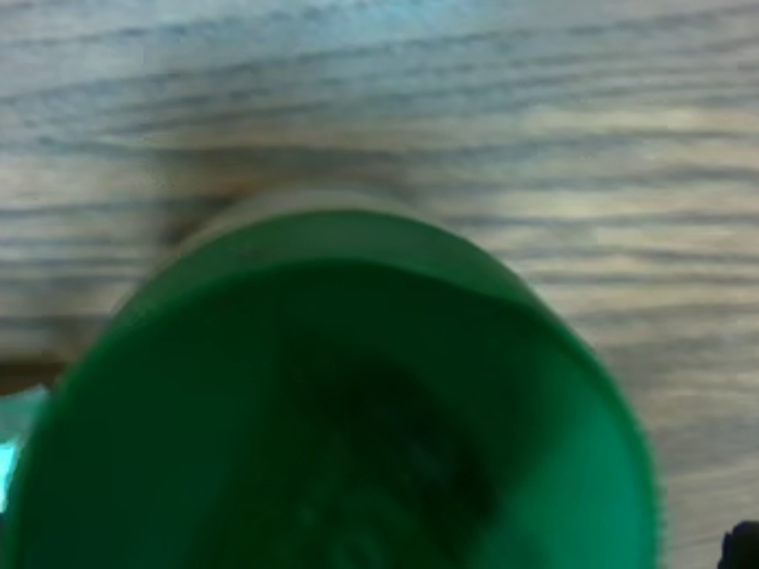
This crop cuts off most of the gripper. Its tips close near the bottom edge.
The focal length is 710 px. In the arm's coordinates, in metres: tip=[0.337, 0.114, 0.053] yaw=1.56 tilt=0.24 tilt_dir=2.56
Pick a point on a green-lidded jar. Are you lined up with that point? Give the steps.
Green-lidded jar: at (333, 507)
Going straight down, the gripper lands at: (348, 395)
Error right in the image: about -0.007 m
Error up in the image: about 0.021 m (measured in the arm's xy plane; from this camera angle, the point appears below the landing spot)
Image right, in the arm's axes = (cos(yaw), sin(yaw)) = (cos(1.56), sin(1.56)) = (0.011, 1.000)
Image up, in the arm's axes = (-sin(yaw), cos(yaw)) = (-1.000, 0.011)
Move = error right * image right + error up * image up = -0.007 * (0.011, 1.000) + 0.021 * (-1.000, 0.011) = (-0.021, -0.007) m
Goal = tip + move = (0.337, 0.114) + (-0.021, -0.007) = (0.316, 0.107) m
Distance to move = sqrt((-0.021)^2 + (-0.007)^2) = 0.022 m
Lined up (within 0.02 m)? 0.022 >= 0.02, so no
